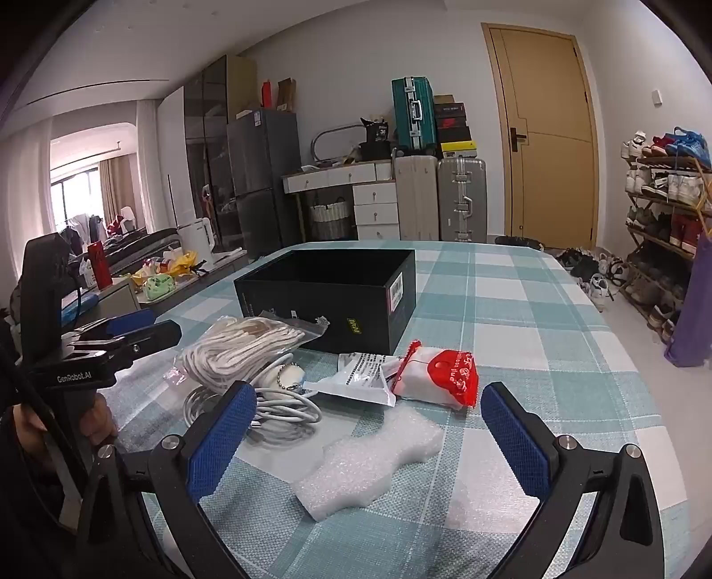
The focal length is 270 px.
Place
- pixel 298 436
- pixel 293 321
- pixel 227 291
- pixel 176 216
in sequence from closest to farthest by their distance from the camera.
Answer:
pixel 298 436, pixel 293 321, pixel 227 291, pixel 176 216

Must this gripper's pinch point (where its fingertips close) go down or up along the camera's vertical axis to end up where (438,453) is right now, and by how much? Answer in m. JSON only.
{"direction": "down", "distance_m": 0.058}

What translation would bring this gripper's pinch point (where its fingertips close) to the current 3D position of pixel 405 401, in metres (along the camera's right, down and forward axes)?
(0.027, 0.036, 0.074)

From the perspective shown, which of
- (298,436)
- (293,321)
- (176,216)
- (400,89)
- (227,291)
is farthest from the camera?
(176,216)

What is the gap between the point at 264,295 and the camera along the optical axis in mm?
270

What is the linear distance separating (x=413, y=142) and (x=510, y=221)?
1.087 m

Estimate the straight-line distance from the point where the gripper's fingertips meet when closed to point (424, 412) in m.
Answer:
0.083

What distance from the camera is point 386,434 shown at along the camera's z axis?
0.152m

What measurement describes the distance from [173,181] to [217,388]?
12.091 feet

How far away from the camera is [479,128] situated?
70.55 inches

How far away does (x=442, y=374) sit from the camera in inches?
7.57

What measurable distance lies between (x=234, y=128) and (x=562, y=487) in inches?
114.18

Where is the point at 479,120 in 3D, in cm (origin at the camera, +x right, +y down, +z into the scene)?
(91.5, -157.4, 175.5)

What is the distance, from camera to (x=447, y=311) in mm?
327

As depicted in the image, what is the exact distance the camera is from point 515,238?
1265 millimetres

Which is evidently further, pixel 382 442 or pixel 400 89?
pixel 400 89

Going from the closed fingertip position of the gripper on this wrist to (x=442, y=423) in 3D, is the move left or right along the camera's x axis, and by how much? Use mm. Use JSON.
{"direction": "right", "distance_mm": 51}

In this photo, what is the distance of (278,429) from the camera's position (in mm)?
184

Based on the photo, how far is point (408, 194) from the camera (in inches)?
72.65

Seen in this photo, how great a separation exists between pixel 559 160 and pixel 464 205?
1.105 m

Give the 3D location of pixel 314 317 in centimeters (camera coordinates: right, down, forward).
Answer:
(-5.2, 0.9, 25.7)

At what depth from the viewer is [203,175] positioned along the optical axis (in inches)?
93.18

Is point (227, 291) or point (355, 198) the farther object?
point (355, 198)

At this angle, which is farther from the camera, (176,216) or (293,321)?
(176,216)

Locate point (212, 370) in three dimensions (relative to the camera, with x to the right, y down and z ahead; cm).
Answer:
(-10.2, 4.0, 15.4)

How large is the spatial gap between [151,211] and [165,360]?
11.943 ft

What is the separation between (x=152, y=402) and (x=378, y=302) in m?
0.254
